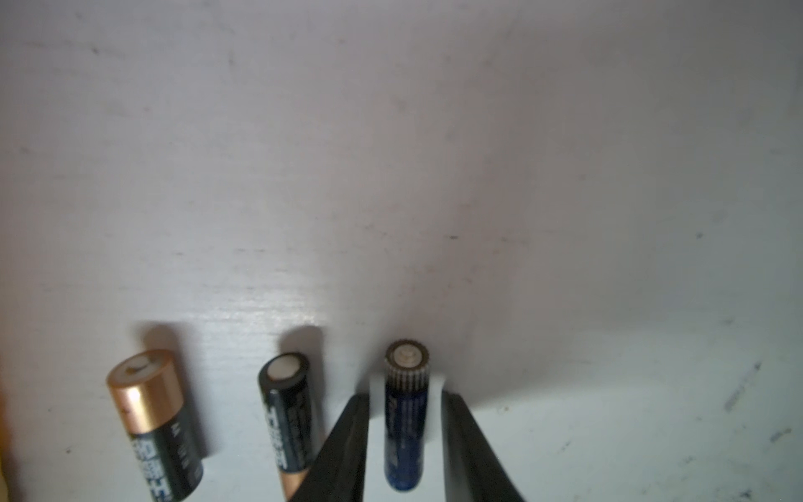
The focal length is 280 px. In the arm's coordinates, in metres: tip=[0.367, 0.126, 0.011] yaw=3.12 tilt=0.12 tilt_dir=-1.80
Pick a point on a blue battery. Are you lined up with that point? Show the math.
Blue battery: pixel (403, 434)
Spot straight below the gripper: (402, 409)
Gap right in the image ≈ 0.000 m
Gap up in the image ≈ 0.005 m, after correcting for the viewing angle (in raw pixels, the point is below the landing spot)
Image right, in the arm's axes = (cos(yaw), sin(yaw)) = (cos(3.12), sin(3.12)) = (-1.000, 0.022)
Image up, in the arm's axes = (-sin(yaw), cos(yaw)) = (-0.022, -1.000)
Move = gap right * image right + gap up * image up = 0.000 * (-1.000, 0.022) + 0.005 * (-0.022, -1.000) = (0.000, -0.005) m
Target = tip + move = (0.367, 0.126) + (0.000, -0.005) = (0.367, 0.121) m
Length of the move = sqrt(0.000^2 + (-0.005)^2) = 0.005 m
Lined up (within 0.02 m)? 0.005 < 0.02, so yes
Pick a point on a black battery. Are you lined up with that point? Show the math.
Black battery: pixel (289, 412)
Spot straight below the gripper: (402, 409)
Gap right in the image ≈ -0.032 m
Gap up in the image ≈ 0.013 m
Image right, in the arm's axes = (cos(yaw), sin(yaw)) = (cos(3.12), sin(3.12)) = (-1.000, 0.022)
Image up, in the arm's axes = (-sin(yaw), cos(yaw)) = (-0.022, -1.000)
Move = gap right * image right + gap up * image up = -0.032 * (-1.000, 0.022) + 0.013 * (-0.022, -1.000) = (0.032, -0.014) m
Target = tip + move = (0.367, 0.126) + (0.032, -0.014) = (0.399, 0.112) m
Length of the move = sqrt(0.032^2 + (-0.014)^2) = 0.035 m
Lined up (within 0.02 m)? 0.035 >= 0.02, so no
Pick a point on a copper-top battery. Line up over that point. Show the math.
Copper-top battery: pixel (152, 417)
Spot straight below the gripper: (402, 409)
Gap right in the image ≈ -0.070 m
Gap up in the image ≈ 0.011 m, after correcting for the viewing angle (in raw pixels, the point is below the landing spot)
Image right, in the arm's axes = (cos(yaw), sin(yaw)) = (cos(3.12), sin(3.12)) = (-1.000, 0.022)
Image up, in the arm's axes = (-sin(yaw), cos(yaw)) = (-0.022, -1.000)
Move = gap right * image right + gap up * image up = -0.070 * (-1.000, 0.022) + 0.011 * (-0.022, -1.000) = (0.070, -0.013) m
Target = tip + move = (0.367, 0.126) + (0.070, -0.013) = (0.437, 0.113) m
Length of the move = sqrt(0.070^2 + (-0.013)^2) = 0.071 m
Lined up already (within 0.02 m)? 0.071 >= 0.02, so no
